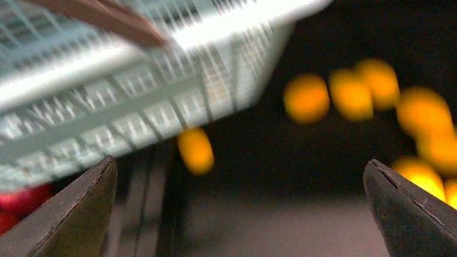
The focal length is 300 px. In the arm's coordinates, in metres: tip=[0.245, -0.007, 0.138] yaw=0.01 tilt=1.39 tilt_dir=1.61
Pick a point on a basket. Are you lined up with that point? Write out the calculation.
Basket: at (47, 76)
Where the gripper would land if lowered vertically: (239, 168)
Gap right in the picture ≈ -0.105 m
Gap up in the picture ≈ 0.076 m
Picture right, in the arm's axes = (cos(yaw), sin(yaw)) = (cos(0.01), sin(0.01)) = (1.000, 0.010)
Picture up, in the arm's axes = (-sin(yaw), cos(yaw)) = (-0.010, 1.000)
Move = gap right * picture right + gap up * picture up = -0.105 * (1.000, 0.010) + 0.076 * (-0.010, 1.000) = (-0.106, 0.075) m
Goal = tip + move = (0.245, -0.007) + (-0.106, 0.075) = (0.139, 0.068) m
Length of the move = sqrt((-0.106)^2 + 0.075^2) = 0.130 m
Lined up (within 0.02 m)? 0.130 >= 0.02, so no
